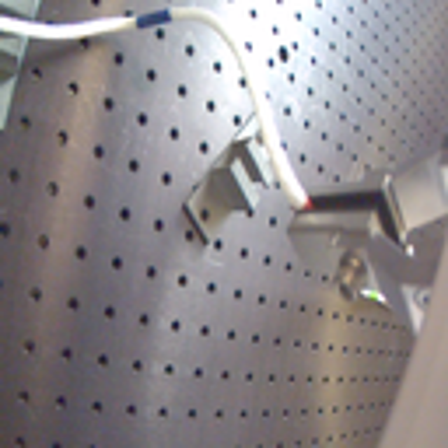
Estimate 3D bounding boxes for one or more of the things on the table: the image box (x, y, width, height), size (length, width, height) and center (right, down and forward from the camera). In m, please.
- gray metal bracket: [186, 119, 87, 123], [0.078, 0.039, 0.029], [0.011, -0.023, 0.263] m

